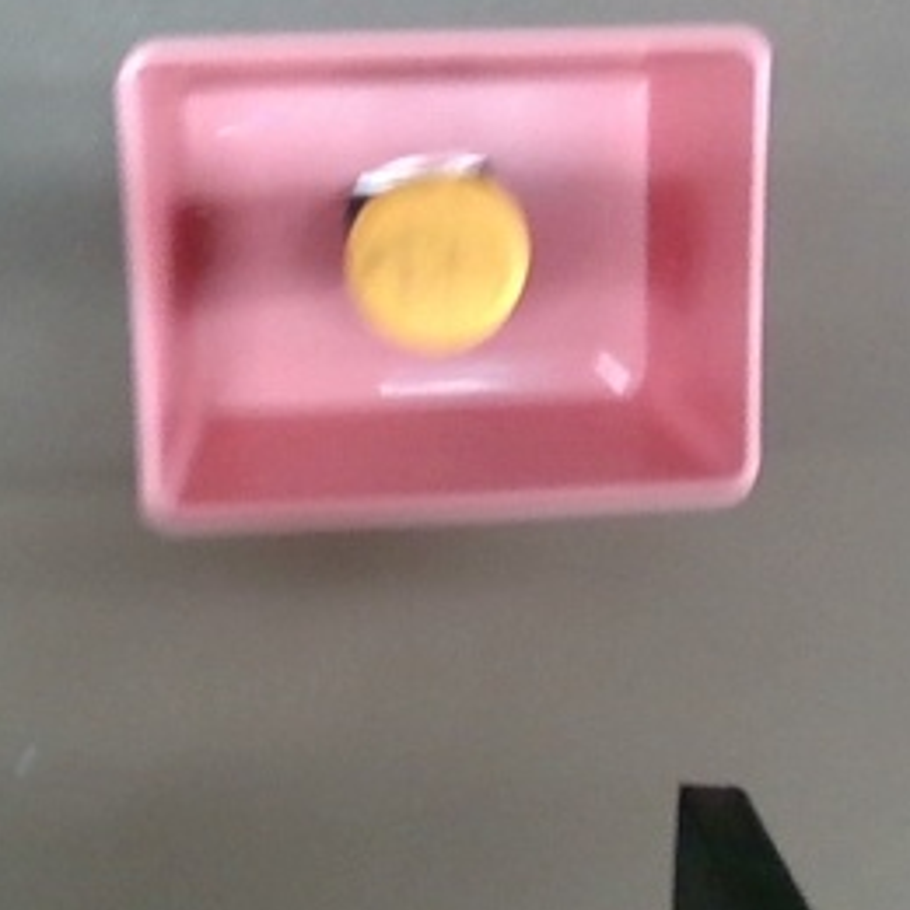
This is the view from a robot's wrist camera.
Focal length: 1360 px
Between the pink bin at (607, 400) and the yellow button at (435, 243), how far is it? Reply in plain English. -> The pink bin at (607, 400) lies at a distance from the yellow button at (435, 243) of about 0.110 meters.
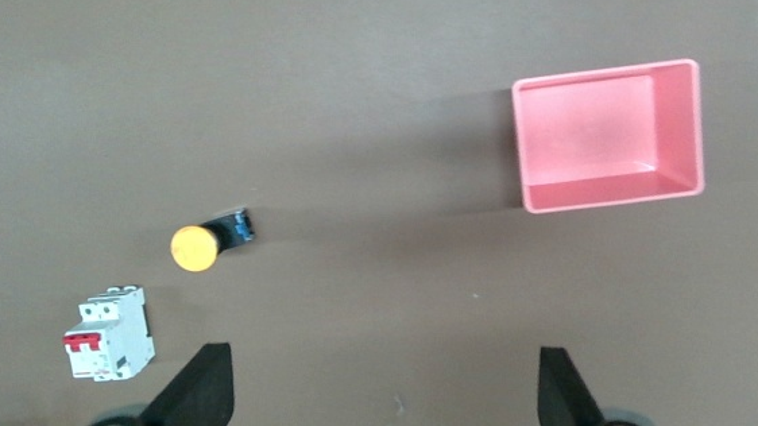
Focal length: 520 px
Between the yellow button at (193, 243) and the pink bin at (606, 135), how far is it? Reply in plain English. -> The yellow button at (193, 243) lies at a distance from the pink bin at (606, 135) of about 0.375 meters.
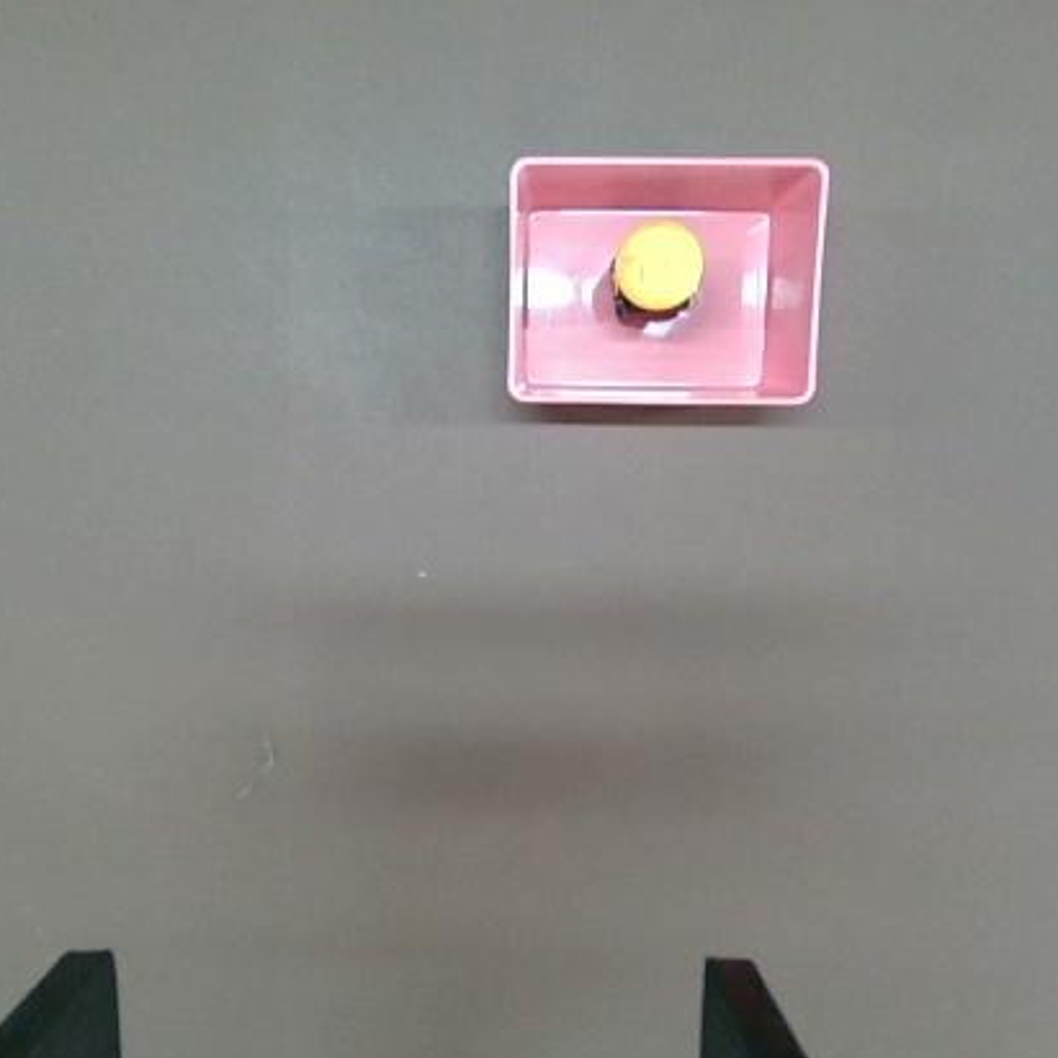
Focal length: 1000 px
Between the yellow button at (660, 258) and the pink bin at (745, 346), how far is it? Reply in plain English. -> The yellow button at (660, 258) lies at a distance from the pink bin at (745, 346) of about 0.105 meters.
